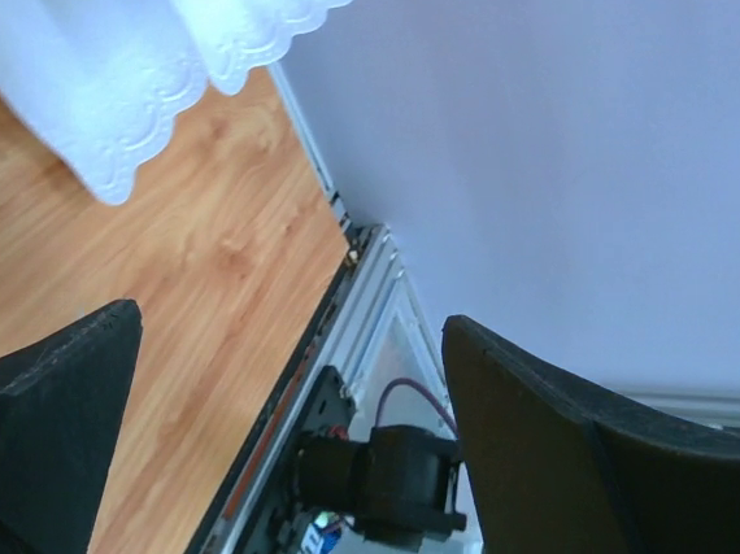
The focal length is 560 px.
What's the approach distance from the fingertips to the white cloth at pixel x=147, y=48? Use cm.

27.1 centimeters

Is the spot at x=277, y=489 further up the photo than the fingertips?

no

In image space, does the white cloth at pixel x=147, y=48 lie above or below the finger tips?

above

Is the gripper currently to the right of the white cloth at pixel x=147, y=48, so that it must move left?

yes

